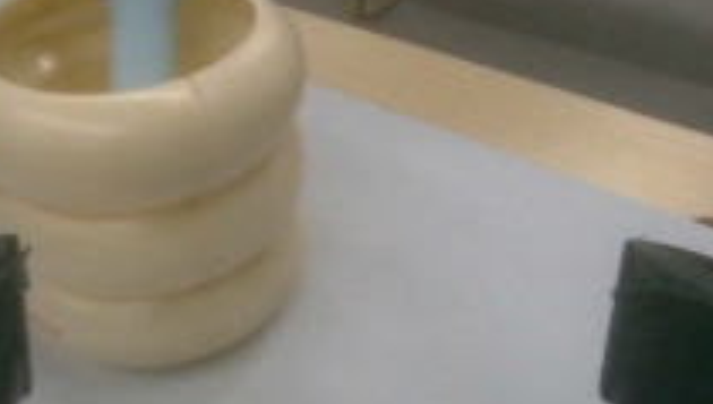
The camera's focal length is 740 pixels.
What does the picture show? A glossy cream-colored container with rounded, stacked rings stands on a pale surface with a light blue item inside it, and dark gripper fingers show at the left and right edges.
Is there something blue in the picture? Yes, a light blue object.
Tell me how far into the scene the holder at (130, 198) sits, measured from the camera. about 0.180 m
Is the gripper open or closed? It's open.
